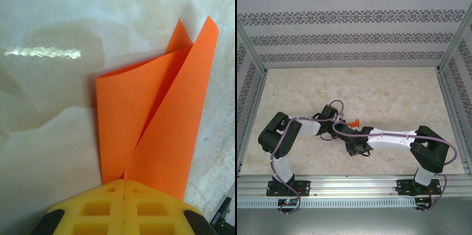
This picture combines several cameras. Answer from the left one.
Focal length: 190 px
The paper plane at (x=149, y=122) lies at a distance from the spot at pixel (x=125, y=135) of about 1.7 cm.
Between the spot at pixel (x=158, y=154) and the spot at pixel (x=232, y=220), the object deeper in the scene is the spot at pixel (x=232, y=220).
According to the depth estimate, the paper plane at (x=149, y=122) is 9.3 cm from the camera.
